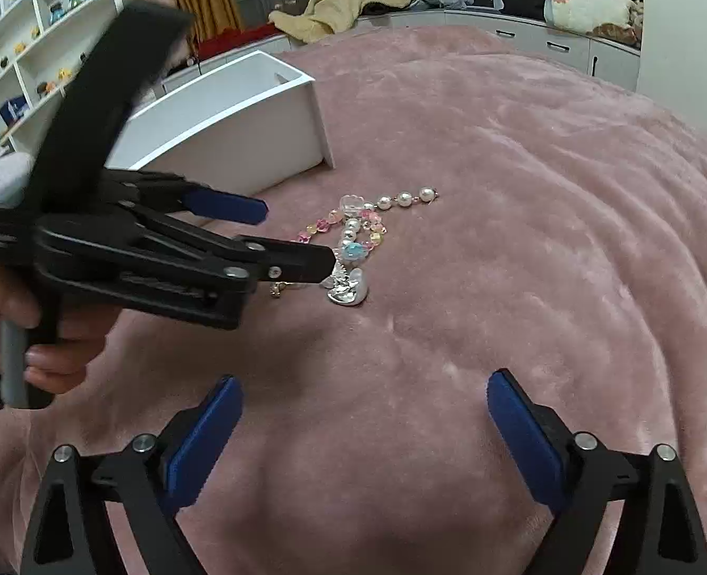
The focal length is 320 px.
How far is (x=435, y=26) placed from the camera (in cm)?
55.0

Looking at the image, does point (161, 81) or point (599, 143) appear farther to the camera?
point (161, 81)

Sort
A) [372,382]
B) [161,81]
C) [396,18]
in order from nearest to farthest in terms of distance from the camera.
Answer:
[372,382], [161,81], [396,18]

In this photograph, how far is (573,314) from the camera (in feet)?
0.477

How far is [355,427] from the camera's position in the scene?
0.455 ft

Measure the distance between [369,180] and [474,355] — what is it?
0.596 ft

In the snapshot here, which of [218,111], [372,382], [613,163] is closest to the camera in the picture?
[372,382]

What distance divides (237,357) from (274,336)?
2.7cm

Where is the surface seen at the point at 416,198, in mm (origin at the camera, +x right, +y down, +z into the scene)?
(49, -69, 242)

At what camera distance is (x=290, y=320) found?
0.629ft

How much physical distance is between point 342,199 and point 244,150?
0.098 metres

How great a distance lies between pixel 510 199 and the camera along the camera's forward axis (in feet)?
0.709

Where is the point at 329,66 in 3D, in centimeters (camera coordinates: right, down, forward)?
(-4.8, -40.1, 48.8)

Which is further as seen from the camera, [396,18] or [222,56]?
[396,18]

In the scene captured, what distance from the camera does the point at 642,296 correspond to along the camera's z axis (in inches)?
5.47

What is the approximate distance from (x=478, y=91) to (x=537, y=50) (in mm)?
1395

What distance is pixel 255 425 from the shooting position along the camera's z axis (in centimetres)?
15.0

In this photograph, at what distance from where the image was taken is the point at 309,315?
19.2 cm

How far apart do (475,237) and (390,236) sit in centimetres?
5.8

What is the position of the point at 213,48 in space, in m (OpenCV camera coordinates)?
(-0.791, -1.307, 1.292)

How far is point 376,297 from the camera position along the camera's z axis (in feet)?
0.619

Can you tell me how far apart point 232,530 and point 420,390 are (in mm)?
114

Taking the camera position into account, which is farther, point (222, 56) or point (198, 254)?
point (222, 56)
